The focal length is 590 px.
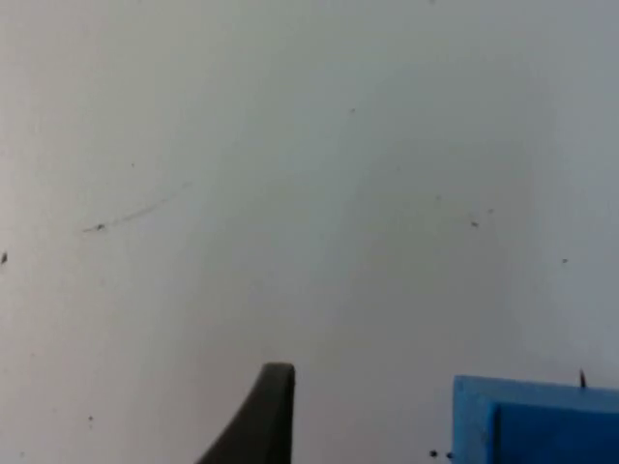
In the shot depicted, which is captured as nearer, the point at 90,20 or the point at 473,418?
the point at 473,418

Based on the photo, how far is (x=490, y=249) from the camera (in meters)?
0.173

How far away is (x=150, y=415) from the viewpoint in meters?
0.178

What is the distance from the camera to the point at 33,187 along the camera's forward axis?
194 millimetres

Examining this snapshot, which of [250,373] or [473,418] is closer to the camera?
[473,418]

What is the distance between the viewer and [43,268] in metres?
0.189

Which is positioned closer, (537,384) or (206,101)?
(537,384)

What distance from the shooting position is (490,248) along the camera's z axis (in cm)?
17.3

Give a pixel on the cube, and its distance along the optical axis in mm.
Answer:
[537,420], 117 mm

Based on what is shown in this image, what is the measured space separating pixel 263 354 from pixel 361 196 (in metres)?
0.056

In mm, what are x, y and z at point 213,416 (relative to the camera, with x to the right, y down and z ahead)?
(-28, 50, 176)

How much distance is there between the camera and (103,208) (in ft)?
0.624

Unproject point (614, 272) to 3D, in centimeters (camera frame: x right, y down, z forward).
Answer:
(8.6, 0.7, 16.8)

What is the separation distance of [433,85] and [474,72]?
0.013 metres

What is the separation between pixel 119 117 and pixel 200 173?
1.35 inches

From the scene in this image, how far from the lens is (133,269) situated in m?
0.186

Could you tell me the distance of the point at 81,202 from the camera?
19.1 centimetres

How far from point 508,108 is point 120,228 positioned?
0.126 meters
